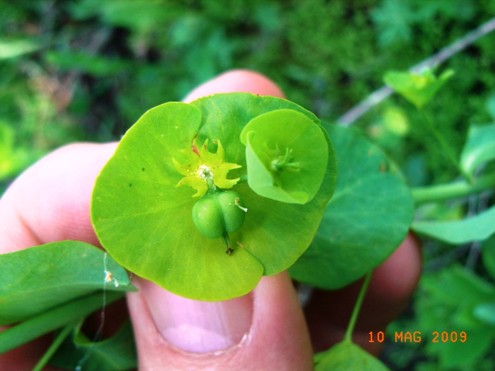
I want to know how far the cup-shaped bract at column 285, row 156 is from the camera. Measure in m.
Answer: about 0.090 metres
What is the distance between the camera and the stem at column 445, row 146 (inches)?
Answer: about 5.3 inches
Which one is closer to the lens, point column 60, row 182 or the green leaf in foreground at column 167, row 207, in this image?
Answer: the green leaf in foreground at column 167, row 207
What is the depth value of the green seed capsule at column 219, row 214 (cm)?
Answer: about 9.2 centimetres
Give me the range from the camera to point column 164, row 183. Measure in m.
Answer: about 0.097 metres
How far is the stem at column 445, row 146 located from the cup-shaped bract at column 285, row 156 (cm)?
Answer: about 5.6 centimetres
